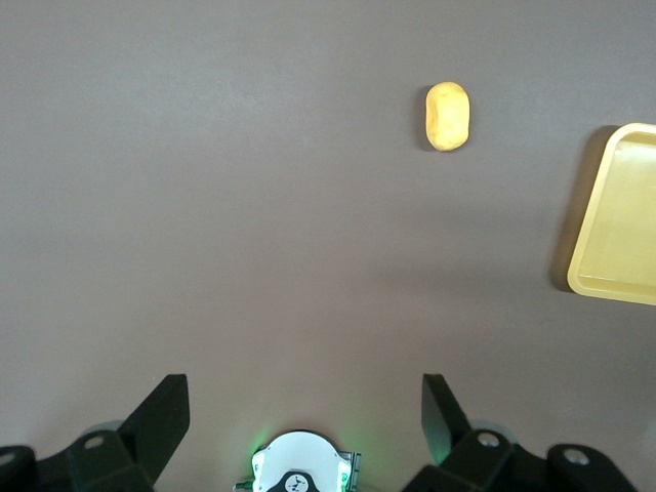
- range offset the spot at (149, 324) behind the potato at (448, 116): 0.163 meters.
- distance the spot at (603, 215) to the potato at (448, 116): 0.299 meters.
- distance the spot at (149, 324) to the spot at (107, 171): 0.268 meters.
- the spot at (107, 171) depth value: 0.636 meters.
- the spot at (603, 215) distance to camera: 0.607 meters.
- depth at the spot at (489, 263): 0.636 meters.
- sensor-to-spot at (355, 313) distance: 0.669 meters.
